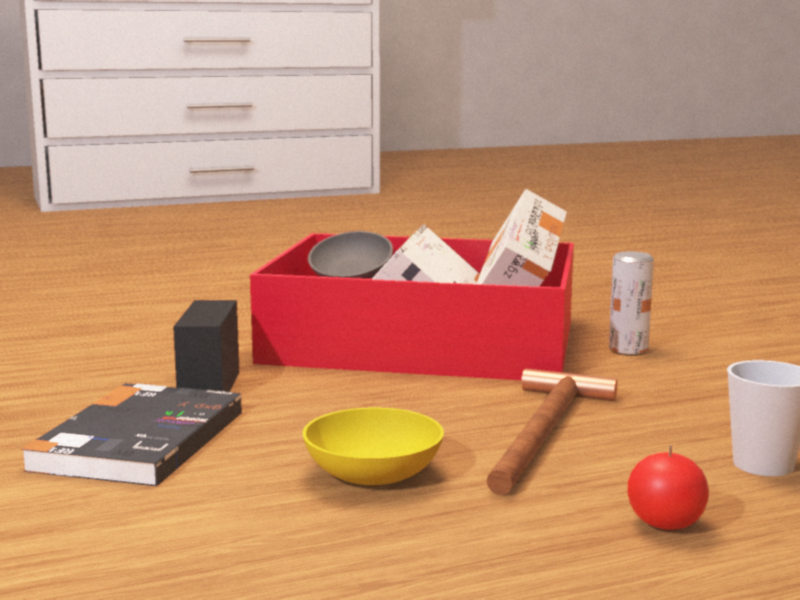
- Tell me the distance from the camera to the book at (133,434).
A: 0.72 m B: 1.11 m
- B
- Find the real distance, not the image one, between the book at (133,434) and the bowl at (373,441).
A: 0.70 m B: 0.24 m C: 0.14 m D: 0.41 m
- B
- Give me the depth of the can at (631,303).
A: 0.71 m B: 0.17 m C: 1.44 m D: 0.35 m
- C
